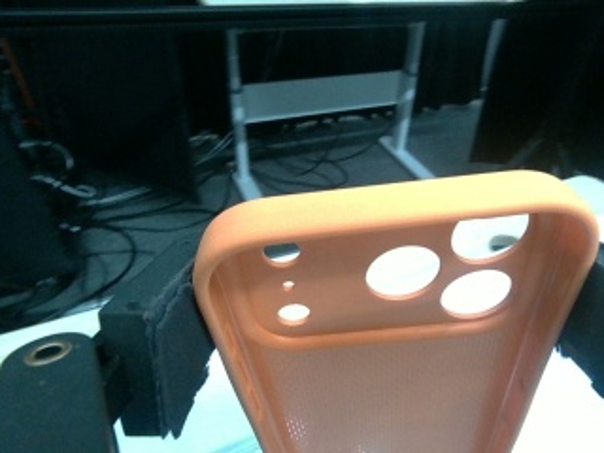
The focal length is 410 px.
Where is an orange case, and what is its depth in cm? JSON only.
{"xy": [391, 374], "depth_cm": 10.3}
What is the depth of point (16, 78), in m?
1.24
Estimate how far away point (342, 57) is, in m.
1.75
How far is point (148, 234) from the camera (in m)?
1.42
